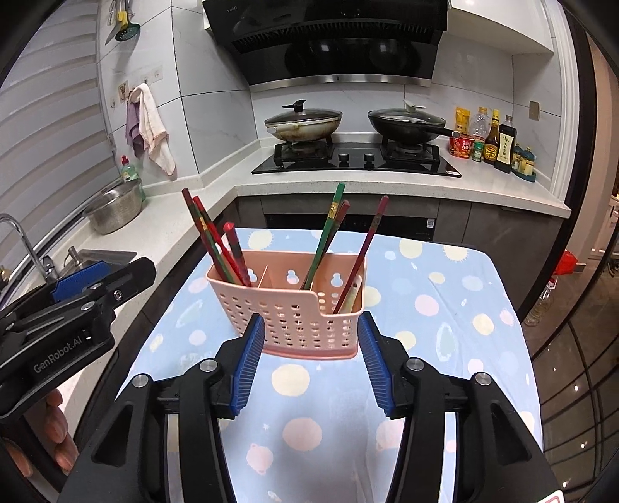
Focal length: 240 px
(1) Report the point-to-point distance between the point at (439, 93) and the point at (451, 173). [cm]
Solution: 57.1
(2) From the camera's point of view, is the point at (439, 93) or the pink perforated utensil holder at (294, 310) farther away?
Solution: point at (439, 93)
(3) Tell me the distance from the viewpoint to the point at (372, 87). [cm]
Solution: 91.8
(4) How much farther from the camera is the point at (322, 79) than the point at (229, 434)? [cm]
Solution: 65.0
